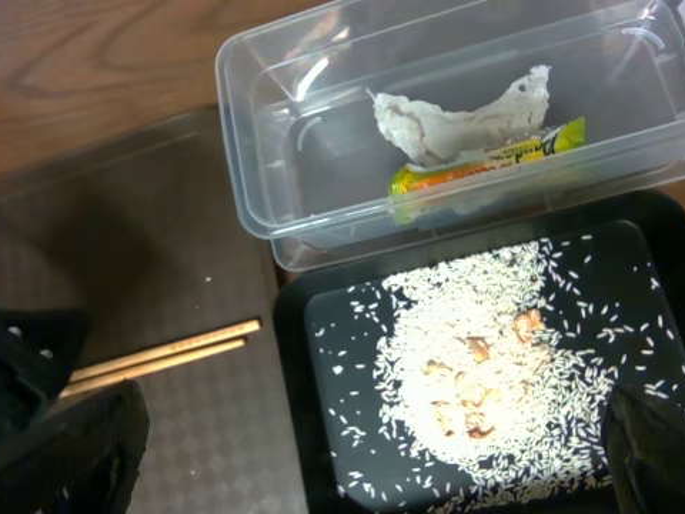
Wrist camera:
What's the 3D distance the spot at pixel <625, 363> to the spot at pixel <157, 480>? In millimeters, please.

347 millimeters

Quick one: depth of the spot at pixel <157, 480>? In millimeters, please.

354 millimeters

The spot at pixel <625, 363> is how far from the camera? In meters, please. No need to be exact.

0.30 meters

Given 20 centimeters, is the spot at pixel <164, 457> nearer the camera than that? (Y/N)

N

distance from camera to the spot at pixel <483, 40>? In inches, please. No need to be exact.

14 inches

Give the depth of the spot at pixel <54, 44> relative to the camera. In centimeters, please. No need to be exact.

45 centimeters

